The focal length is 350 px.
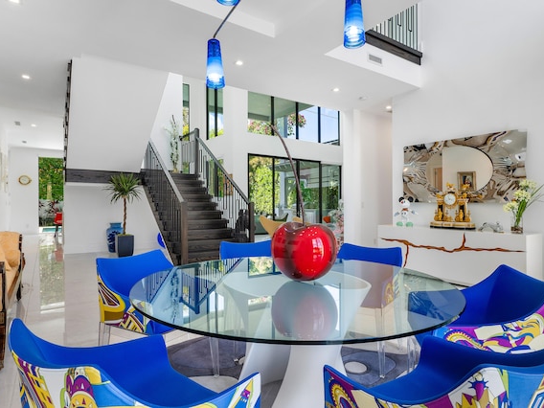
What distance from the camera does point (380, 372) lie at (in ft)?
7.44

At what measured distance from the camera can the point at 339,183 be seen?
1164 cm

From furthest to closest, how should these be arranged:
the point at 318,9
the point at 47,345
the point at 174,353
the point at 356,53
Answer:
the point at 356,53 > the point at 318,9 > the point at 174,353 > the point at 47,345

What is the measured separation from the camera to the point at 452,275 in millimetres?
4745

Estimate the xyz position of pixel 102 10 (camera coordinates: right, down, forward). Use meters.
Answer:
(-1.65, -1.90, 3.49)

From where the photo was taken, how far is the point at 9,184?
1186cm

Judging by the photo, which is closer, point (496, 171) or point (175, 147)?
point (496, 171)

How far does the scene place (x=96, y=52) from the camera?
14.9 feet

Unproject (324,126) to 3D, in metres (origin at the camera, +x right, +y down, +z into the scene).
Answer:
(1.70, -2.50, 11.42)

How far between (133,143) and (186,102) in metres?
5.76

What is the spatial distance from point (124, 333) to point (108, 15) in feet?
10.1

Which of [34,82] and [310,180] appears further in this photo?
[310,180]

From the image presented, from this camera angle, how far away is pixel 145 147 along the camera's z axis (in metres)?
7.03

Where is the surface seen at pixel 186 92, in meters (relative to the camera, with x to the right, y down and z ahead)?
(-2.90, -3.78, 12.04)

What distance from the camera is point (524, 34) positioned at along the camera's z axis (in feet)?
14.5

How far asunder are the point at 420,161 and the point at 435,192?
0.55 meters

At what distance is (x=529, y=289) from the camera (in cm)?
168

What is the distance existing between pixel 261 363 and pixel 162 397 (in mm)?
939

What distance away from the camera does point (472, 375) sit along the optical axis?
0.77 metres

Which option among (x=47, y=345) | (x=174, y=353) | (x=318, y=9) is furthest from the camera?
(x=318, y=9)

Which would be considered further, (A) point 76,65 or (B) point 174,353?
(A) point 76,65

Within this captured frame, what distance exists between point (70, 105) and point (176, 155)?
352 centimetres

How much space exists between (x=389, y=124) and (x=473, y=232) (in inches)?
135
